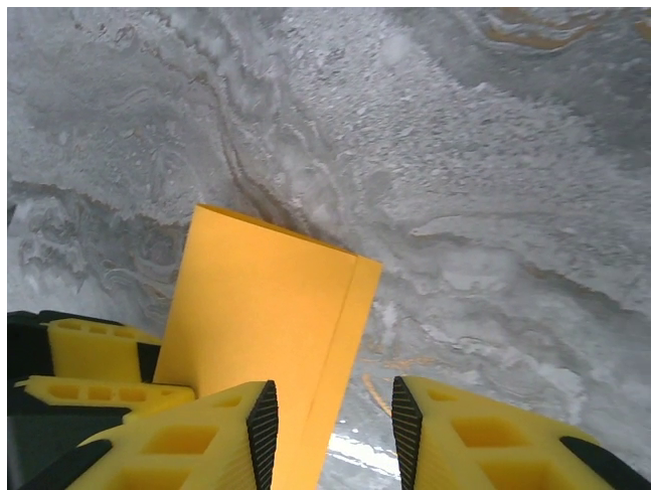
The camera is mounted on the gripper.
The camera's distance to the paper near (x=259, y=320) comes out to 6.6 inches.
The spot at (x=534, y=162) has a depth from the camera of 5.1 inches.
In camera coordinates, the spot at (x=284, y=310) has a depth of 6.5 inches.
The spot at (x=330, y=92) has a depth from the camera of 6.7 inches.
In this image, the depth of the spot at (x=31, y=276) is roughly 12.2 inches.
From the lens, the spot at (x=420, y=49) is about 5.9 inches away.
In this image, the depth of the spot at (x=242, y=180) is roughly 7.7 inches.
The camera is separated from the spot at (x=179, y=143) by 8.7 inches.
